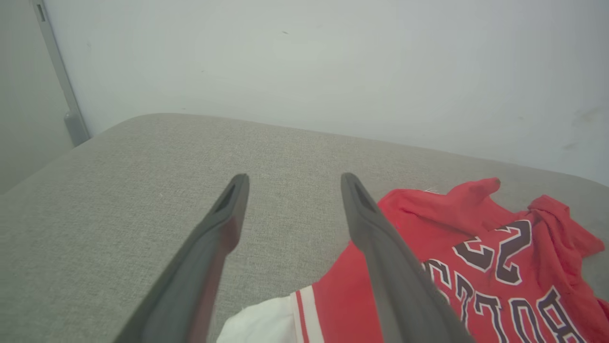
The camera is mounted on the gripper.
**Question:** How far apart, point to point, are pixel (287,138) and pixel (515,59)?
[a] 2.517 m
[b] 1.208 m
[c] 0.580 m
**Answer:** [c]

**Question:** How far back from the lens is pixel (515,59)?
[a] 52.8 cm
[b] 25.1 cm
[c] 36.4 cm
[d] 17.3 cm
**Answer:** [a]

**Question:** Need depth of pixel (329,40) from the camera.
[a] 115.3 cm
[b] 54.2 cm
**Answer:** [b]

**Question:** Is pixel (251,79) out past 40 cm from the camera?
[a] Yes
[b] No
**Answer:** [a]

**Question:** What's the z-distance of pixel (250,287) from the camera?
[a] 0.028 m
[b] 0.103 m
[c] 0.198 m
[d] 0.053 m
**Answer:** [c]

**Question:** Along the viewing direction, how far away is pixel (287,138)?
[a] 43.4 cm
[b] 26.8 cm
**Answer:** [a]

